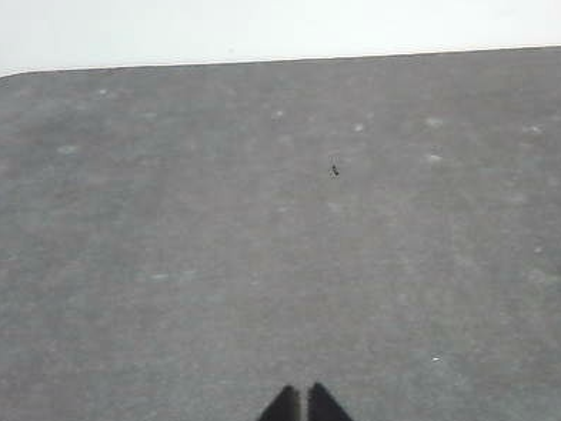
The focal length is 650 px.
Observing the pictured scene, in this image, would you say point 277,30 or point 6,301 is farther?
point 277,30

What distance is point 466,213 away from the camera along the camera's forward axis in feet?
1.356

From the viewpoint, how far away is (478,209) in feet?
1.371

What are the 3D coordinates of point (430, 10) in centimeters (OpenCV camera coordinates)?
(15.8, -20.9, 69.1)

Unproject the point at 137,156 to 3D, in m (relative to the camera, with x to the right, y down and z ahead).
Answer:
(-0.111, -0.042, 0.512)

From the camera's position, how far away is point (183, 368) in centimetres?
30.0

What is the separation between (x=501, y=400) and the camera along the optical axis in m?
0.273

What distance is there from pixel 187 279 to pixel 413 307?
126mm

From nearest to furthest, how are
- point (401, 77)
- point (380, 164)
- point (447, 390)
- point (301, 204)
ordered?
point (447, 390) → point (301, 204) → point (380, 164) → point (401, 77)

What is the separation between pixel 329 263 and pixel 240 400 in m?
0.114

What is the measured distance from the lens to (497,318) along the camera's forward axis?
0.320 meters

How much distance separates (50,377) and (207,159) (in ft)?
0.788

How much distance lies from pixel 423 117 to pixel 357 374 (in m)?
0.321

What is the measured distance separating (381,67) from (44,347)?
0.478 m

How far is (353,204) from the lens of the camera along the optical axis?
0.430 meters

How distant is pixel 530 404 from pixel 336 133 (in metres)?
0.310

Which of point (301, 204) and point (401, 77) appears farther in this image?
point (401, 77)

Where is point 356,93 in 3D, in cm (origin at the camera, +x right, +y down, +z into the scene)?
(7.2, -11.0, 61.7)

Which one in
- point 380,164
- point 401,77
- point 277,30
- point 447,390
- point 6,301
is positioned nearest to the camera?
point 447,390

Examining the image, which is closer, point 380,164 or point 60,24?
point 380,164

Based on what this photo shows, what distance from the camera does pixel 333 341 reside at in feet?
1.023

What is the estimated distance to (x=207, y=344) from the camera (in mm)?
314

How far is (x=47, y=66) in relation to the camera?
709 millimetres
